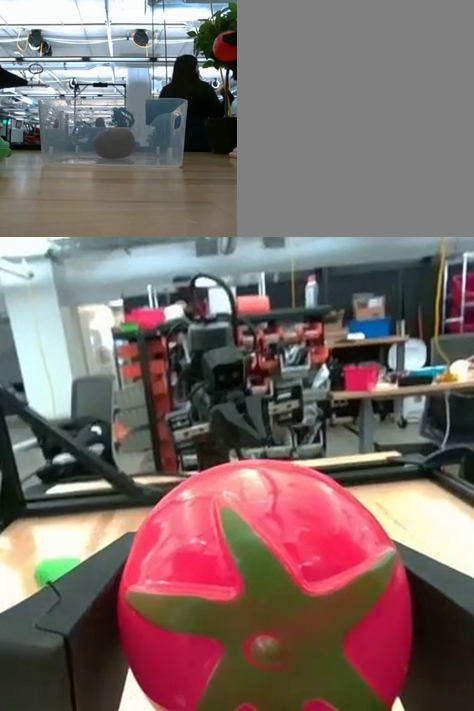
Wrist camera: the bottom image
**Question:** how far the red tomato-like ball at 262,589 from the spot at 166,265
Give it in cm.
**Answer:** 493 centimeters

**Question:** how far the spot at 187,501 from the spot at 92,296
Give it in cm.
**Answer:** 501 centimeters

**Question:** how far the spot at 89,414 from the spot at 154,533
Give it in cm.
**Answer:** 229 centimeters

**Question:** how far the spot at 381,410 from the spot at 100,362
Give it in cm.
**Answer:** 296 centimeters

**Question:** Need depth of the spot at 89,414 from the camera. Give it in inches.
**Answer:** 87 inches

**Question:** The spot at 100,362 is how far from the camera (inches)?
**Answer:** 182 inches

